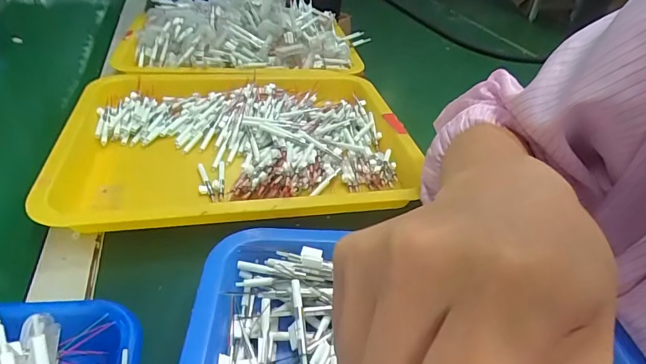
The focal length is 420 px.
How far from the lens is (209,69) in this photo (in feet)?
1.74

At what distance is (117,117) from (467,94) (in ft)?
1.15

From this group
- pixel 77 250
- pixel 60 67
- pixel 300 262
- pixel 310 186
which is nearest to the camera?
pixel 300 262

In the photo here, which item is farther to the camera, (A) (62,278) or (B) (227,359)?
(A) (62,278)

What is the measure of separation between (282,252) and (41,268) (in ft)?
0.57

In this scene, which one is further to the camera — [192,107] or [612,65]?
[192,107]

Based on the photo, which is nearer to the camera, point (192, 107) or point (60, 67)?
point (192, 107)

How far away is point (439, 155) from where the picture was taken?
326 millimetres

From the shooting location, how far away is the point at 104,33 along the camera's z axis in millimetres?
983

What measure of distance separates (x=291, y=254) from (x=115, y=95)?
30.8 cm

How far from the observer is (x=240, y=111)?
0.47 meters

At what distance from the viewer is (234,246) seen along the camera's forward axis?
29.3 centimetres

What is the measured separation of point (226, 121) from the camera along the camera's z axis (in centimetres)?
45.6

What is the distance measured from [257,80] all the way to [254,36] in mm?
83

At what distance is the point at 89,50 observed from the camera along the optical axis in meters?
0.99

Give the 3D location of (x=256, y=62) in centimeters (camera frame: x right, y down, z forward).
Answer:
(-8.7, -15.6, 55.4)

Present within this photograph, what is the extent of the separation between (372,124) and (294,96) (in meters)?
0.10

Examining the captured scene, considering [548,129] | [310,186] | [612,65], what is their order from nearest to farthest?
[612,65] < [548,129] < [310,186]

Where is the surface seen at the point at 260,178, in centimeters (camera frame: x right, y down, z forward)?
(-5.5, -0.3, 37.6)

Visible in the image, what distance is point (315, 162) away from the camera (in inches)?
16.07

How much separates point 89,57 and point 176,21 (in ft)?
1.85

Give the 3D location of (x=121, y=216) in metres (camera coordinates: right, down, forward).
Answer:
(-0.148, 0.025, 0.311)

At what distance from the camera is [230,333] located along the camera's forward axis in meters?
0.26
